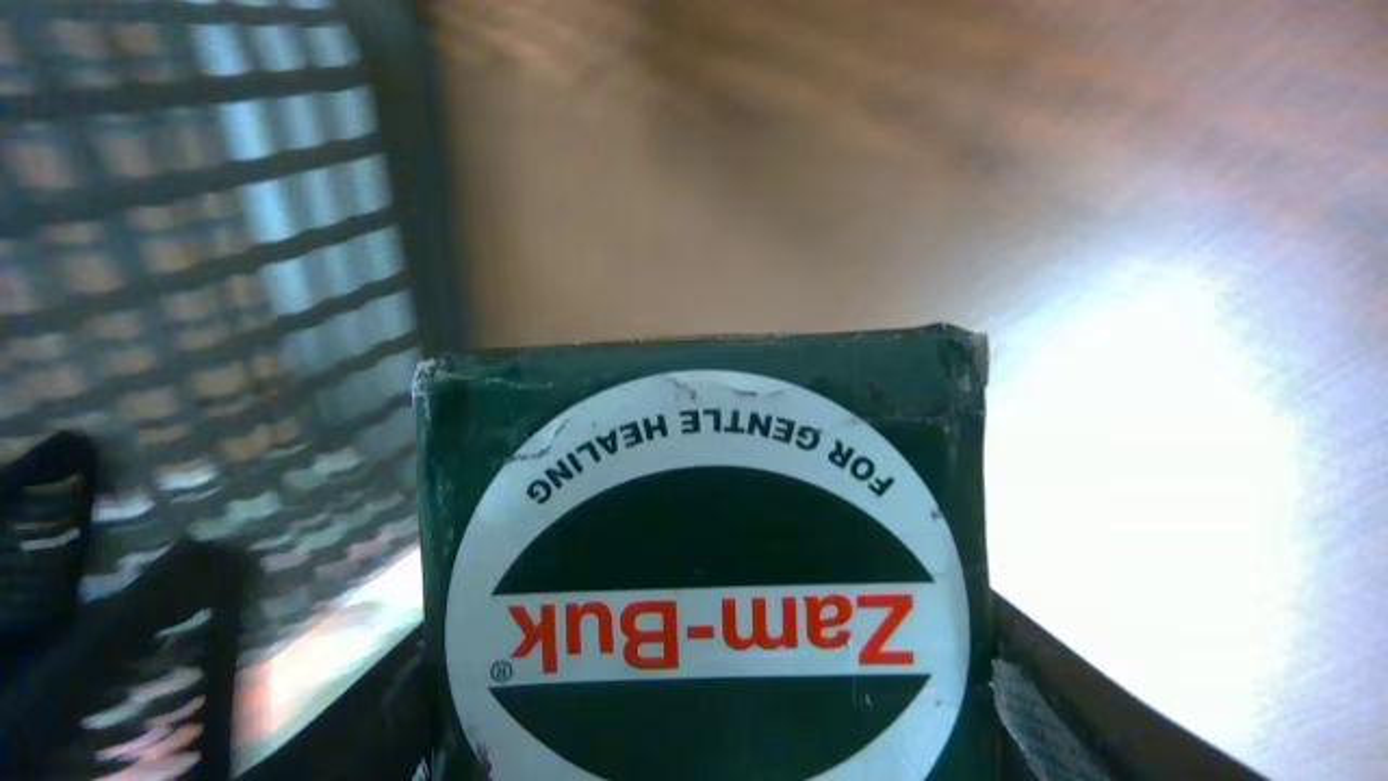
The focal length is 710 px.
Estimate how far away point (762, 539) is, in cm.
6.7
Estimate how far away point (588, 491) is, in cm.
6.8
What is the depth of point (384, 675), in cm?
6.8
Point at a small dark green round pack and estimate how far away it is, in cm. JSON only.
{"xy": [710, 617], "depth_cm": 6.7}
